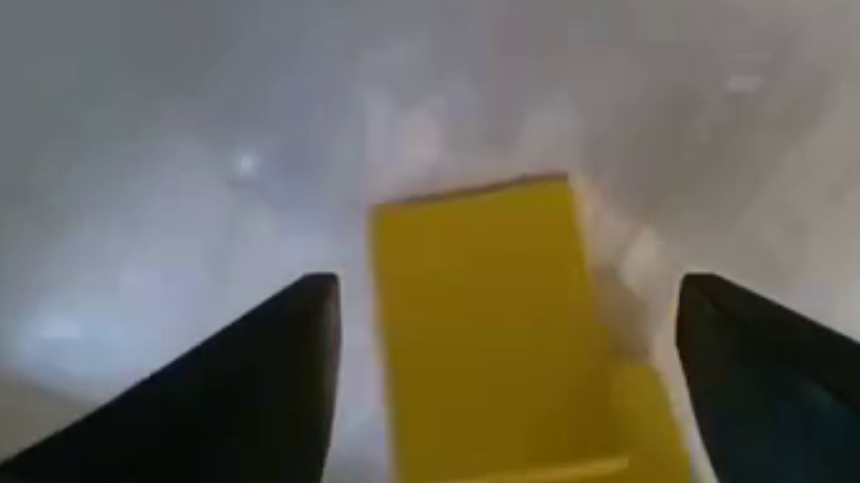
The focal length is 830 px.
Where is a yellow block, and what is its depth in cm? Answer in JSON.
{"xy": [484, 326], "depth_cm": 11.2}
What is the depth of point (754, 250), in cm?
12.5
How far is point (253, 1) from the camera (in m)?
0.11
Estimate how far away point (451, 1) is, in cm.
11.1
